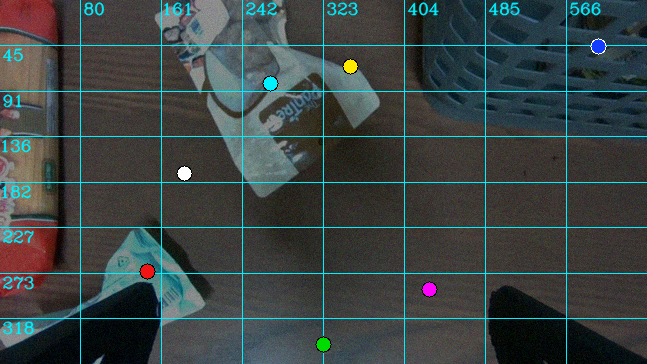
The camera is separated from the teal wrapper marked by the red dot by 263 mm.
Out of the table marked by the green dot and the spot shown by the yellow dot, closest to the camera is the table marked by the green dot.
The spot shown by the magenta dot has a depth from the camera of 299 mm.
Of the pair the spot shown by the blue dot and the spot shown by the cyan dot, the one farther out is the spot shown by the cyan dot.
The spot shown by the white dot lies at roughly 320 mm from the camera.
